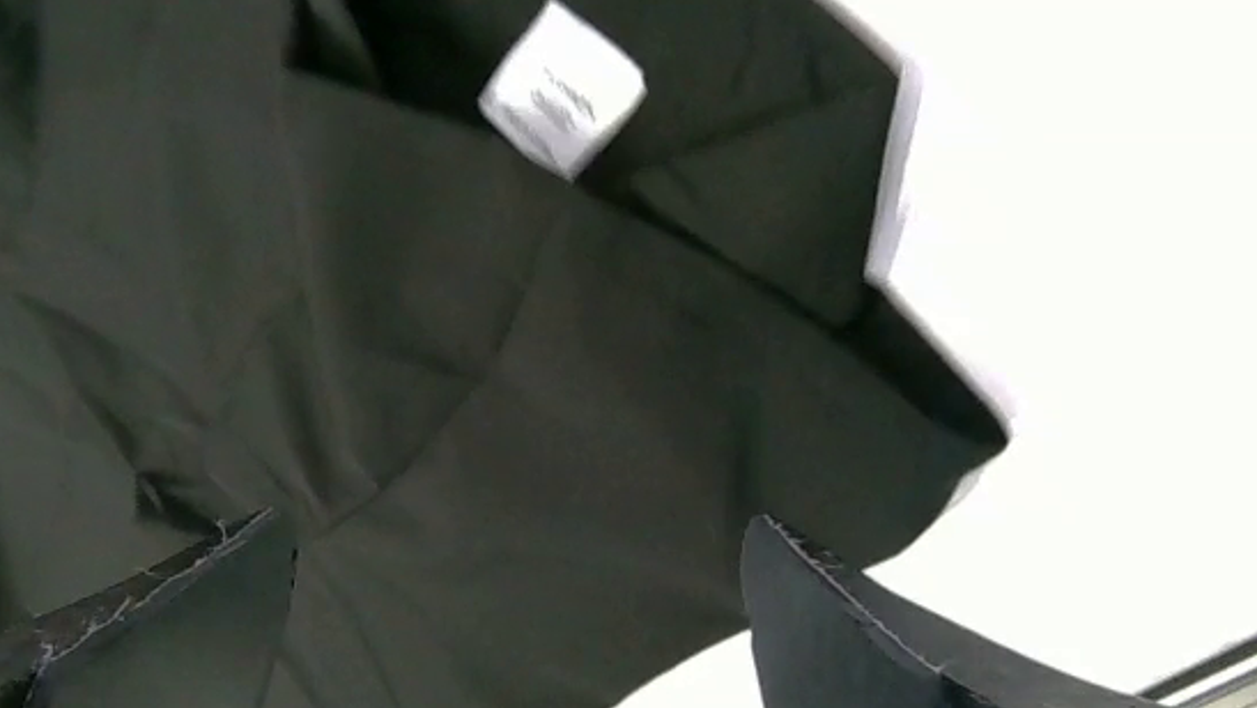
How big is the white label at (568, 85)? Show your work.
Physical size ≈ 3.6 cm
Edge pixels: (519, 150), (605, 37)
Apparent size = sqrt((605 - 519)^2 + (150 - 37)^2) = 142 px
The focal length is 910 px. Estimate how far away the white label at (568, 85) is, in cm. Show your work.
Depth = focal length * physical size / apparent size = 910 * 3.6 / 142 = 23.1 cm
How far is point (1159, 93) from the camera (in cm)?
16.9
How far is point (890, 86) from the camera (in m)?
0.19
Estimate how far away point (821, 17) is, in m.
0.20
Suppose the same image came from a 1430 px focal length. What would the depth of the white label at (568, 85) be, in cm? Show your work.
Depth = focal length * physical size / apparent size = 1430 * 3.6 / 142 = 36.3 cm
